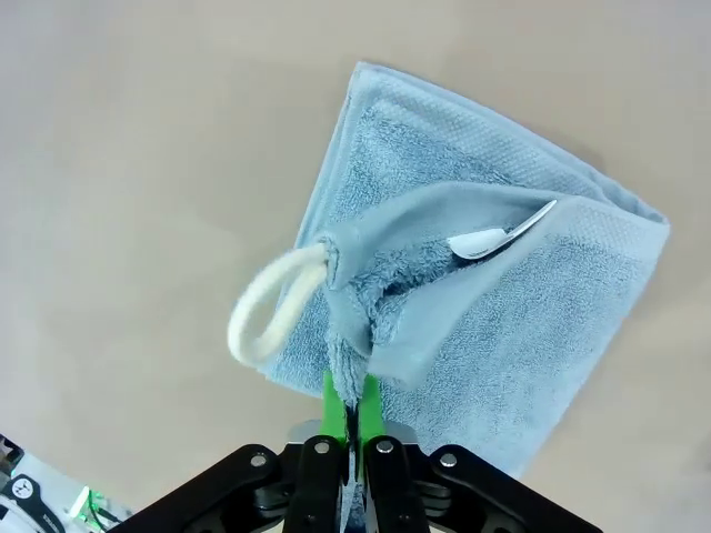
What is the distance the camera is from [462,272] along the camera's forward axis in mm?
172

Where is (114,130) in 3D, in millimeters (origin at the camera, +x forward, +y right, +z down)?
(183, -133, -80)

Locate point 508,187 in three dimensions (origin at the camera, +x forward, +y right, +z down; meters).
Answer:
(0.166, 0.067, -0.039)

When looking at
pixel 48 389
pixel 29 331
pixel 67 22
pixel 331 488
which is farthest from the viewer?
pixel 48 389

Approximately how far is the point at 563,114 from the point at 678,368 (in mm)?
193

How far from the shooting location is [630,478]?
25.2cm

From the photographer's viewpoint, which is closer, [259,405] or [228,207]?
[228,207]

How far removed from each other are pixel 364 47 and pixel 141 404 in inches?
10.71

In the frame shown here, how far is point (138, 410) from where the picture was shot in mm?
258

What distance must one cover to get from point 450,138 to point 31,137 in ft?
0.833

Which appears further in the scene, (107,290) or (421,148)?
(107,290)

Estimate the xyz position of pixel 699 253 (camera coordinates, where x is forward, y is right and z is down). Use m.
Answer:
(0.180, 0.207, -0.013)

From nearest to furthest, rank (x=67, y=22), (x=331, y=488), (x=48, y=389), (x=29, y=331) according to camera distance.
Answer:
1. (x=331, y=488)
2. (x=67, y=22)
3. (x=29, y=331)
4. (x=48, y=389)

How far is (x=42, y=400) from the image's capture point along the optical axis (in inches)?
10.79

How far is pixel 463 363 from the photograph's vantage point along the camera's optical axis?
197mm

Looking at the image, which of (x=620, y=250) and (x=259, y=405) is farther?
(x=259, y=405)

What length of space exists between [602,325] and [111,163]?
28.3 cm

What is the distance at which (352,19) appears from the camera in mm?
157

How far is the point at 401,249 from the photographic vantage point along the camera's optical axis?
17.4 cm

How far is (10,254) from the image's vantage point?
0.722ft

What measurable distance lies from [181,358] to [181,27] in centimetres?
19.3

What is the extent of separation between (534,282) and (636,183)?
3.19 inches

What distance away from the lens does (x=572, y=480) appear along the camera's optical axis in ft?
0.830
